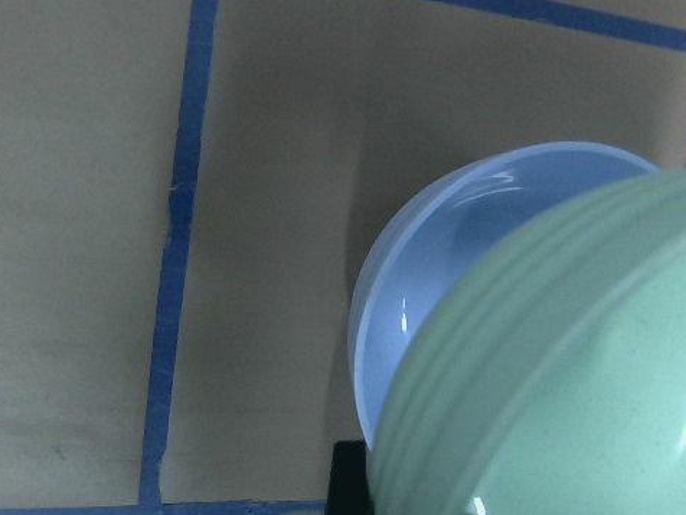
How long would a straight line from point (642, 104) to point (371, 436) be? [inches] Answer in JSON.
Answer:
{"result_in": 8.1}
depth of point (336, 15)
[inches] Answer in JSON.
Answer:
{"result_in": 10.6}
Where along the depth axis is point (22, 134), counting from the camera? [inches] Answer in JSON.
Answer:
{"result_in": 9.7}
